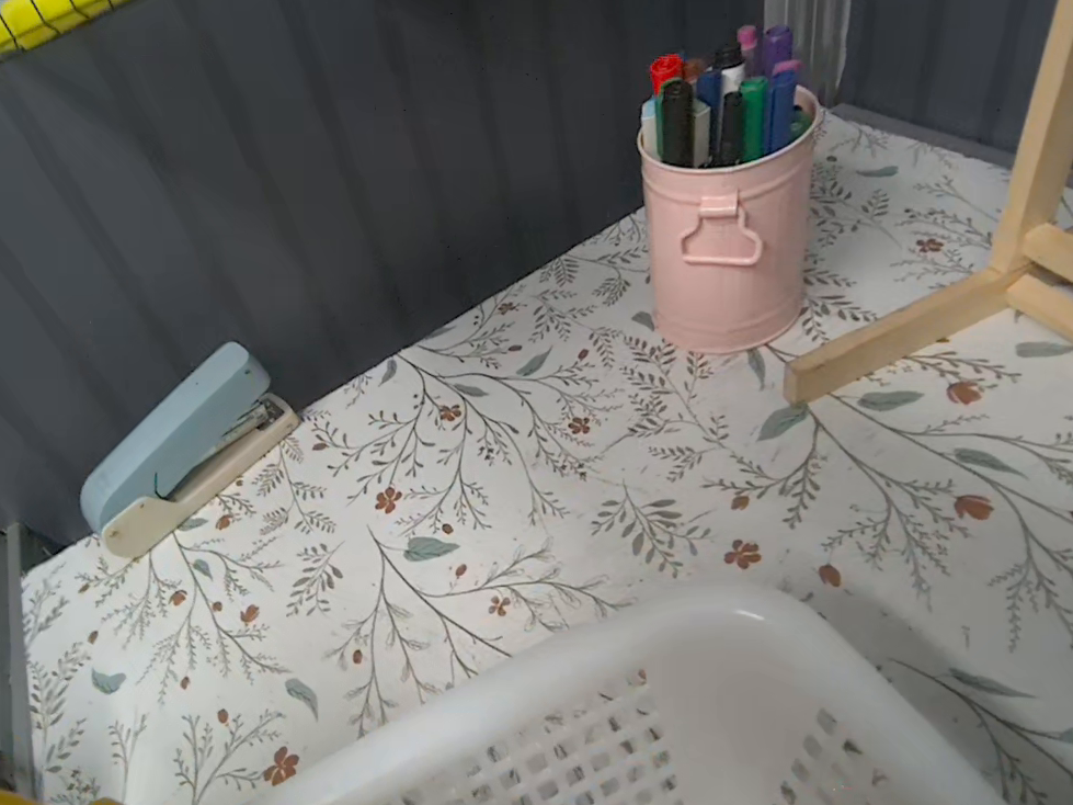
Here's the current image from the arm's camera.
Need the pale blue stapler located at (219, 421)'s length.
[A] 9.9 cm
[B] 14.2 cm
B

